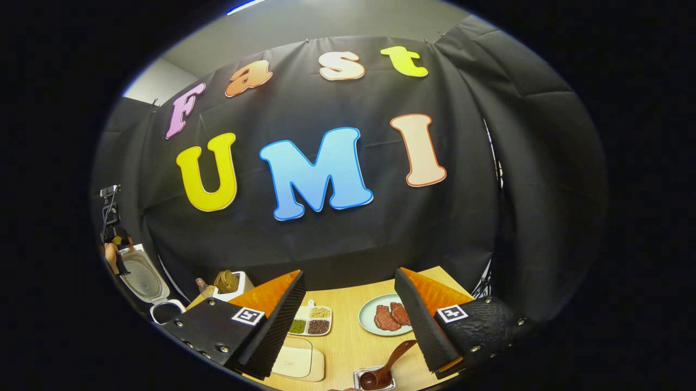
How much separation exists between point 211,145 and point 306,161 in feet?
1.346

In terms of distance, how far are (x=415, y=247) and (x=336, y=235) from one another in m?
0.293

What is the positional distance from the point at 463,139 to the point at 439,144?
0.121 m

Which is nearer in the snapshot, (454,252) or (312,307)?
(312,307)

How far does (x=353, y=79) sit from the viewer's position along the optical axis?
1.764 feet

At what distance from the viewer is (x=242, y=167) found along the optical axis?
522 millimetres

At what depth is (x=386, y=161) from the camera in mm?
567

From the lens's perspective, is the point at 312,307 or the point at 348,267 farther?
the point at 348,267

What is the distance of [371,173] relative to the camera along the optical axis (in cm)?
56.6

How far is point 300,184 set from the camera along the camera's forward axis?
54.9cm

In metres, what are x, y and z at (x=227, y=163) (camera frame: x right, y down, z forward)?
(-0.438, -0.147, 0.506)

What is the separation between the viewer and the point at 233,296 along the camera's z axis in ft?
1.156

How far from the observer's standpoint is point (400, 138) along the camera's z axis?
56.3 centimetres

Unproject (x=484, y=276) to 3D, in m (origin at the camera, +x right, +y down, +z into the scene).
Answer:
(0.639, 0.415, 0.553)

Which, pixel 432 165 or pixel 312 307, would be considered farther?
pixel 432 165

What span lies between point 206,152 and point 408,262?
92.1 centimetres

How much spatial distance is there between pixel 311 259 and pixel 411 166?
50.8cm

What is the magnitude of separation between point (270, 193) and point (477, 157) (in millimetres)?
805

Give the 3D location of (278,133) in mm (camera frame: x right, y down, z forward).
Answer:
(-243, -258, 528)

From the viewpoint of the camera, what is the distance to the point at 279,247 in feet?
1.819

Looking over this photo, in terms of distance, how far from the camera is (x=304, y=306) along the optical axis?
0.486m
